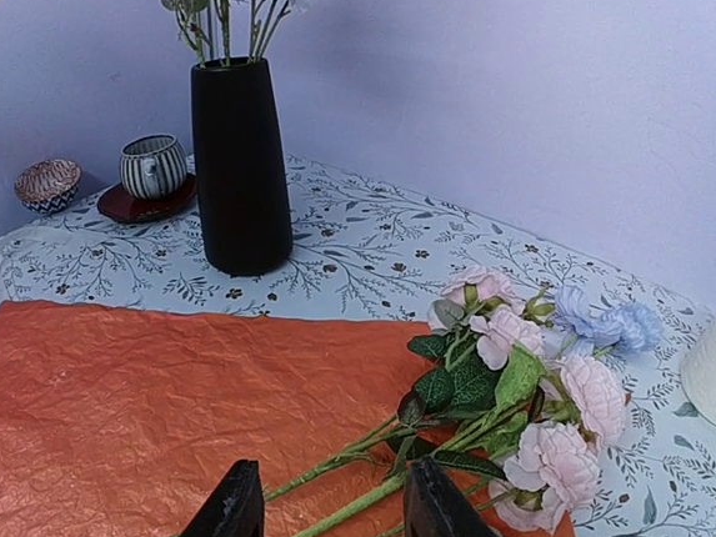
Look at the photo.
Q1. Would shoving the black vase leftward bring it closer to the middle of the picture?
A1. no

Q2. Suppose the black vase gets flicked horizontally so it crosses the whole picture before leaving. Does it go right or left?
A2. right

